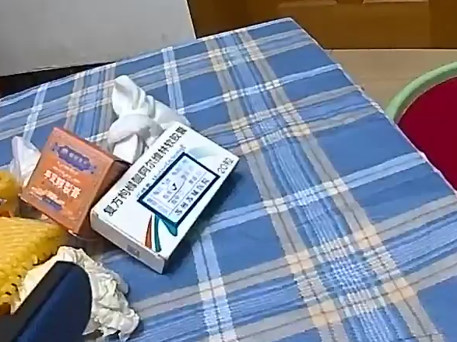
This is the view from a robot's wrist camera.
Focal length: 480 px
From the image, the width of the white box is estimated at five centimetres.
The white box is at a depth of twenty-six centimetres.
